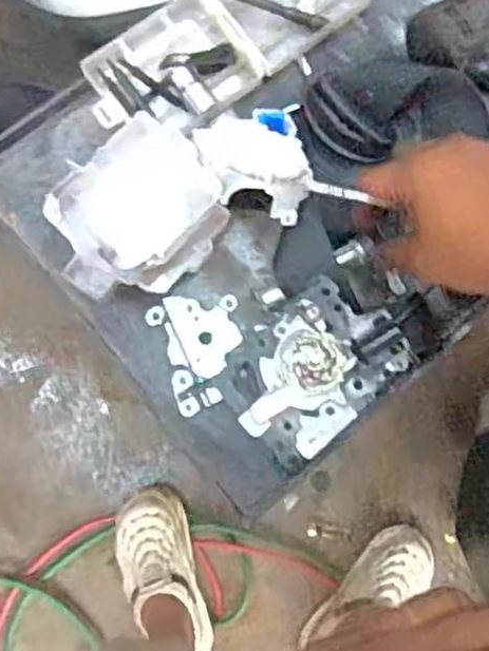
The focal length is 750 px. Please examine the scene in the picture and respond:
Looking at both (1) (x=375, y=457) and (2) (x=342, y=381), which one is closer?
(2) (x=342, y=381)

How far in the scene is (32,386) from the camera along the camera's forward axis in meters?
1.414

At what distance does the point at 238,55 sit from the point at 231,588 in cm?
101.1

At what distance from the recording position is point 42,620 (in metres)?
1.324

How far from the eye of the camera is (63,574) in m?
1.328

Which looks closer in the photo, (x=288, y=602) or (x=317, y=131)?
(x=317, y=131)

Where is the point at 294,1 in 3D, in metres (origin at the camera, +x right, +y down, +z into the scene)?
(0.039, -0.256, 0.576)

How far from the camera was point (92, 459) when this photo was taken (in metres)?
1.403

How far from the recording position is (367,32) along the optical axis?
1.923ft

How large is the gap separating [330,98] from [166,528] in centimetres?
92.1

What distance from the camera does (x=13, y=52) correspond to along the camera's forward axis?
1437mm

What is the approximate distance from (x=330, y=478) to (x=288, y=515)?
0.321ft

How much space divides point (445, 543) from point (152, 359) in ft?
3.183

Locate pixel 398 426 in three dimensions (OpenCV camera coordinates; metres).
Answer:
(0.281, 0.181, 1.376)

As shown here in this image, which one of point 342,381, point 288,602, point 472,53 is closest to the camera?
point 342,381

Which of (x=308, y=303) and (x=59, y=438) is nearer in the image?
(x=308, y=303)

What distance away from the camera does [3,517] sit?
1.383m

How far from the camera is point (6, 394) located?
1409mm

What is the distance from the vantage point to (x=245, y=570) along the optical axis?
1.334 meters

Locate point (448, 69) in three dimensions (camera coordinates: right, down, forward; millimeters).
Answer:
(147, -186, 528)

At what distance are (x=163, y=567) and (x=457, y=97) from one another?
3.070 feet

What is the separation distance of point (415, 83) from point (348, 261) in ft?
0.462

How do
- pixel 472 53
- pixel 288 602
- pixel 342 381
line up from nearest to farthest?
pixel 342 381, pixel 472 53, pixel 288 602
